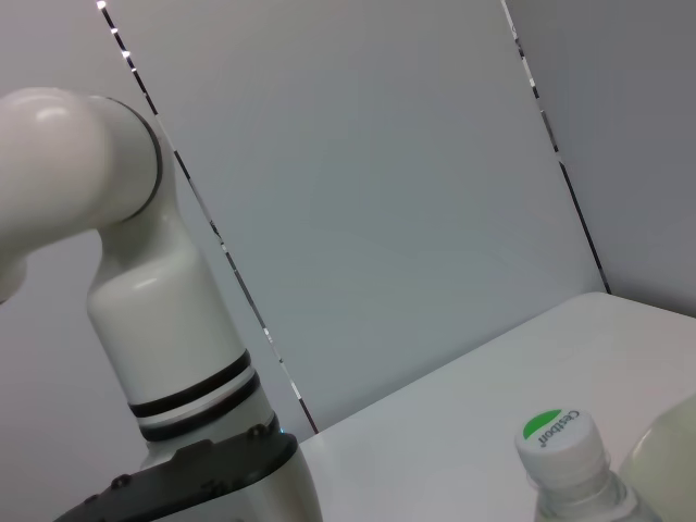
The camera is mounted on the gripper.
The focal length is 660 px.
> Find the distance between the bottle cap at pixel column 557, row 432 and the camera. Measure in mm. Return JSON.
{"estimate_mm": 259}
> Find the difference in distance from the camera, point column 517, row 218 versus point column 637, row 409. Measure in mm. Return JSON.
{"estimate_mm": 238}
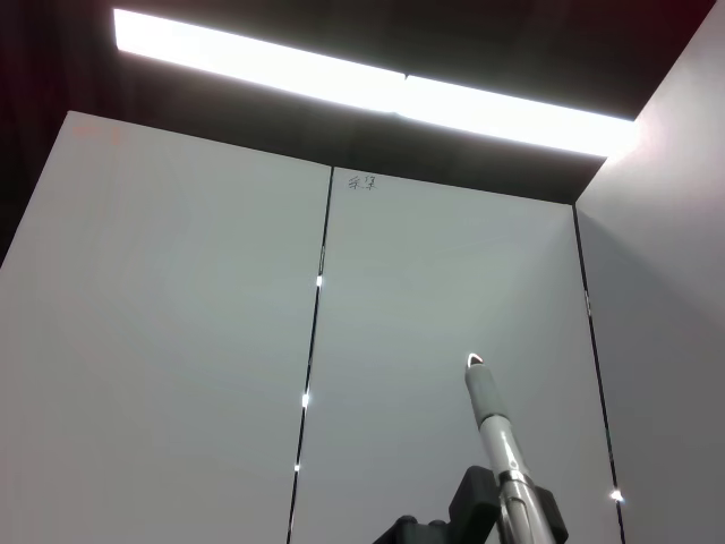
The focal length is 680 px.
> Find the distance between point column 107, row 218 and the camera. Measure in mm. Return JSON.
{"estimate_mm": 933}
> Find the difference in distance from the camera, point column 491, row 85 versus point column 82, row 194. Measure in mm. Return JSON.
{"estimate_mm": 2126}
